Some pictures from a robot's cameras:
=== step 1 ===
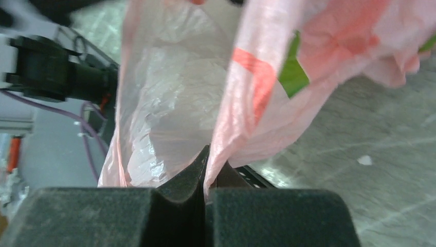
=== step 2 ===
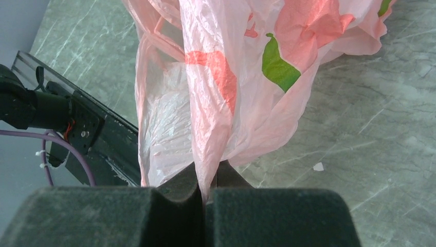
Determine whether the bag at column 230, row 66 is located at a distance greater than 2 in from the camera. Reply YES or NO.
YES

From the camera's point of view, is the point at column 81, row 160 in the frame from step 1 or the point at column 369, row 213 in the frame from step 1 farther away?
The point at column 81, row 160 in the frame from step 1

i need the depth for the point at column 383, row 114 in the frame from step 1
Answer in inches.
7.7 in

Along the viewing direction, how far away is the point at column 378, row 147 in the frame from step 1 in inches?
7.7 in

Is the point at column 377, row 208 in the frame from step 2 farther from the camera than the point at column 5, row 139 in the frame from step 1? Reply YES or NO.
NO

